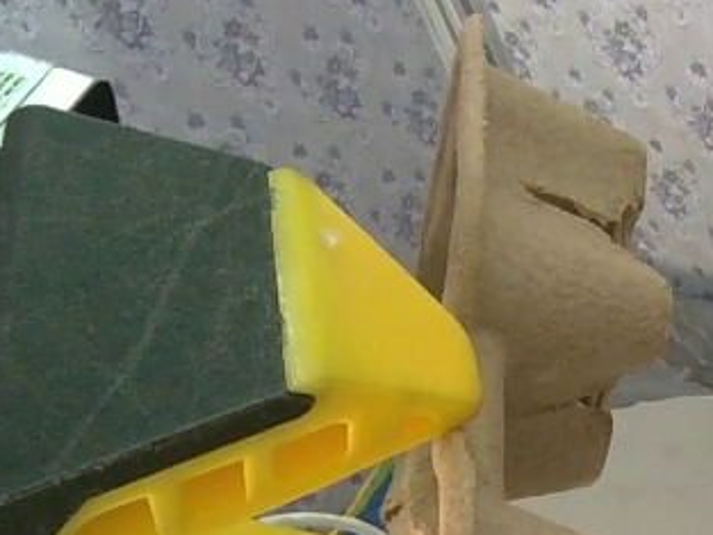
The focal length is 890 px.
- the spot at pixel (349, 374) further than 6 centimetres from cam
Reply YES or NO.
- YES
- Please report the distance between the lens and the spot at pixel (210, 192). Answer in centimeters. Tell me briefly.
- About 11 centimetres.
- Please estimate how far the spot at pixel (383, 69) lies from the spot at pixel (349, 374). Answer in centimeters. Tell me briefly.
- About 66 centimetres, straight-line.
- Estimate how far from the lens the spot at pixel (383, 69) is. Answer in centimeters. Tell me briefly.
- 74 centimetres from the camera.
- In this picture, how far from the camera is the spot at pixel (702, 176) (centimeters)? Tell me briefly.
- 69 centimetres from the camera.
